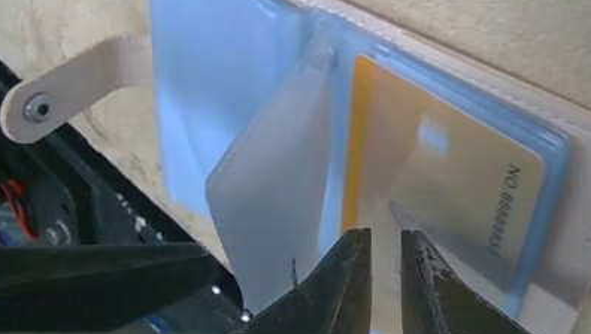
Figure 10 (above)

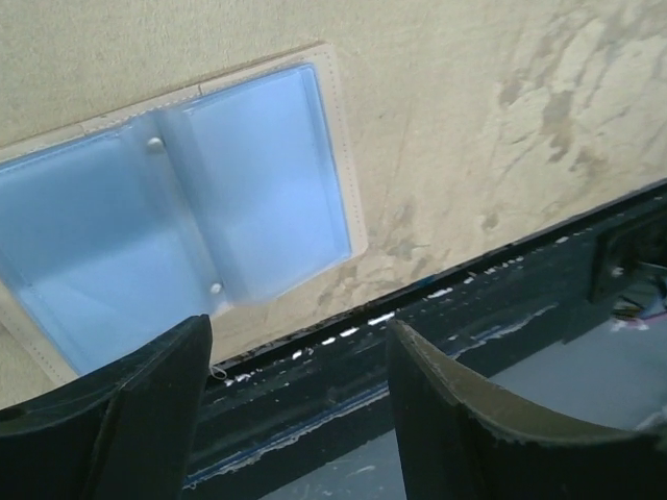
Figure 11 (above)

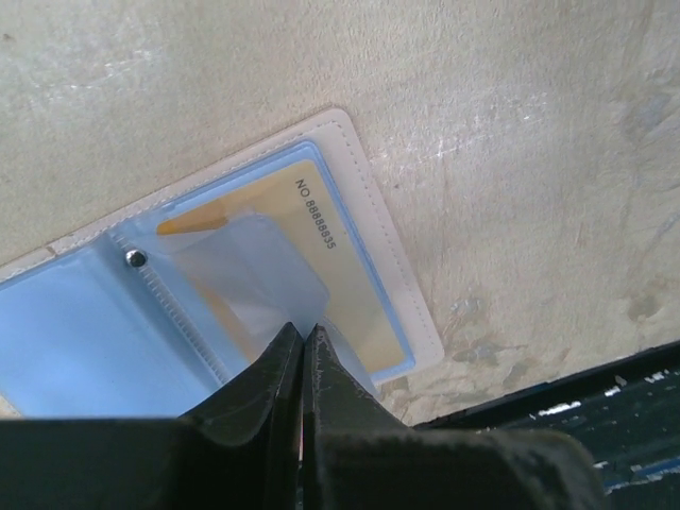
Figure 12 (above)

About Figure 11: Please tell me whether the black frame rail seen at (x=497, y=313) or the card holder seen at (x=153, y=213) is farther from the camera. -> black frame rail
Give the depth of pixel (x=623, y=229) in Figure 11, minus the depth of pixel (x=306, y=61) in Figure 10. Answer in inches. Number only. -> 7.7
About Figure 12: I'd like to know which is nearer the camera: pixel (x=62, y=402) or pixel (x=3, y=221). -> pixel (x=3, y=221)
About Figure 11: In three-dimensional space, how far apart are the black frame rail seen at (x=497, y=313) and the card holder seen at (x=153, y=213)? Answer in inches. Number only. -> 10.2
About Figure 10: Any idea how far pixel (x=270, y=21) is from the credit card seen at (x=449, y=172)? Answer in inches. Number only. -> 2.4
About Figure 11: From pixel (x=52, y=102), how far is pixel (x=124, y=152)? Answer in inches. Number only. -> 1.1
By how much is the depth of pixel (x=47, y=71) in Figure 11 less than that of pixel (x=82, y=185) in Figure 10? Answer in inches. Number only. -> 7.4
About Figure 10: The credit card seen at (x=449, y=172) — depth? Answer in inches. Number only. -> 5.8
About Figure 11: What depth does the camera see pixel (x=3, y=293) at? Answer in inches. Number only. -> 6.5
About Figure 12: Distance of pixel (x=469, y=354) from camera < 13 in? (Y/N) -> Y
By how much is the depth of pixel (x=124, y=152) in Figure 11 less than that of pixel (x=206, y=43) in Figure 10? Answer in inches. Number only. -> 1.2
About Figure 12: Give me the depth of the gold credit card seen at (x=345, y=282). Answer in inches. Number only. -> 6.4
